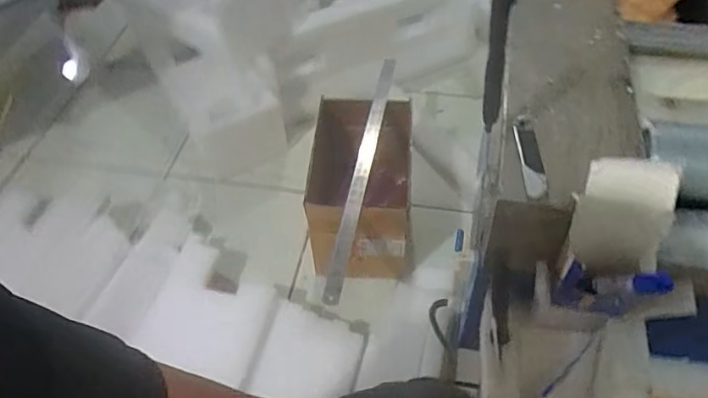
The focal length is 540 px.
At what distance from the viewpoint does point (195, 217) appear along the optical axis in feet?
4.480

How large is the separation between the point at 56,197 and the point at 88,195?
0.303 feet

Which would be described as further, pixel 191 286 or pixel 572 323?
pixel 191 286

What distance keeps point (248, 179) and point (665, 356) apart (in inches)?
40.15

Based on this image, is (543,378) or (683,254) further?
(543,378)

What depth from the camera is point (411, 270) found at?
1.121 m

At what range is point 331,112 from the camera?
4.073 feet

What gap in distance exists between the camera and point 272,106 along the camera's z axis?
4.791 feet

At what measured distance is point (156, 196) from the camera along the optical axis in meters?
1.360

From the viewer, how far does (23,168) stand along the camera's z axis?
153.0 centimetres

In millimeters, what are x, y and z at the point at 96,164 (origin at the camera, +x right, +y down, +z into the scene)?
(-711, -95, 1504)

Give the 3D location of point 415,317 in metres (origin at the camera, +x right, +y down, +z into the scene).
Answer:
(0.119, 0.231, 1.059)

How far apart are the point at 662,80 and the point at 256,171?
98.9 centimetres

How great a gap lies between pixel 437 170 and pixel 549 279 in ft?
2.855

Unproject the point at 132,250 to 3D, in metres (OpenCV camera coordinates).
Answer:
(-0.486, 0.112, 1.197)

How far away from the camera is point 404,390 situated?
1.515 ft

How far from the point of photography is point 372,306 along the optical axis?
3.742 feet

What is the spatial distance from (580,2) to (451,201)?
69.8 centimetres

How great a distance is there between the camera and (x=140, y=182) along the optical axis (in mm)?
1425

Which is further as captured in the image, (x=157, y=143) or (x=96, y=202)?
(x=157, y=143)

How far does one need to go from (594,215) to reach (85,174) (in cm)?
137.5

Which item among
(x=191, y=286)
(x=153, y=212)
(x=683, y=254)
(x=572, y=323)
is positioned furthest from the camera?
(x=153, y=212)

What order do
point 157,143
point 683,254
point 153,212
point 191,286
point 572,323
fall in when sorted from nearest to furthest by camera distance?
point 683,254 → point 572,323 → point 191,286 → point 153,212 → point 157,143
